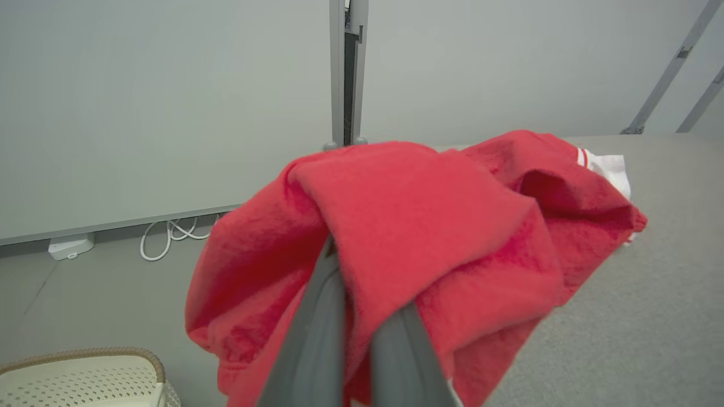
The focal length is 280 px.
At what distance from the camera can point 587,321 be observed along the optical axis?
22.7 cm

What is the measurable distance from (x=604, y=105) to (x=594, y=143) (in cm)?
54.3

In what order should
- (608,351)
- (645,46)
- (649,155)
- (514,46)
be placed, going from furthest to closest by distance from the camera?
(645,46) > (514,46) > (649,155) > (608,351)

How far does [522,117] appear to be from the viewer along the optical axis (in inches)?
32.50

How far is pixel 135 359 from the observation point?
39.1cm

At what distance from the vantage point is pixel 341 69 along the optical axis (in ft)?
1.990

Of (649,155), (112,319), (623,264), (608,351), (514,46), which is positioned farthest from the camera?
(514,46)

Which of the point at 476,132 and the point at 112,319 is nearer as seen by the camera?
the point at 112,319

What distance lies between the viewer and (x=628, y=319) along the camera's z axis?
8.95 inches

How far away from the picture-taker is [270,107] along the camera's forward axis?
613 mm

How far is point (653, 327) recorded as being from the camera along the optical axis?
0.728ft

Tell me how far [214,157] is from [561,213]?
675 millimetres

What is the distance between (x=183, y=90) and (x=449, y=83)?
60.4 cm

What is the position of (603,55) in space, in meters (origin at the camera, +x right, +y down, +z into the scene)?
(0.687, -0.411, 0.740)

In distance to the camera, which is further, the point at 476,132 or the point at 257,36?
the point at 476,132

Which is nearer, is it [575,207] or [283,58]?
[575,207]

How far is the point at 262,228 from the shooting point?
110 millimetres

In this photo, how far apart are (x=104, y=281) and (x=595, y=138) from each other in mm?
1146

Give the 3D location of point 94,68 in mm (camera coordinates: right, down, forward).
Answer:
(-485, -242, 478)

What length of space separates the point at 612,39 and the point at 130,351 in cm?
126.7

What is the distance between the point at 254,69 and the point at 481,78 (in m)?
0.549

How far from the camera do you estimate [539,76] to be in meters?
0.742

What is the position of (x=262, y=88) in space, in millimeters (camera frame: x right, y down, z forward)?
(-207, -239, 584)
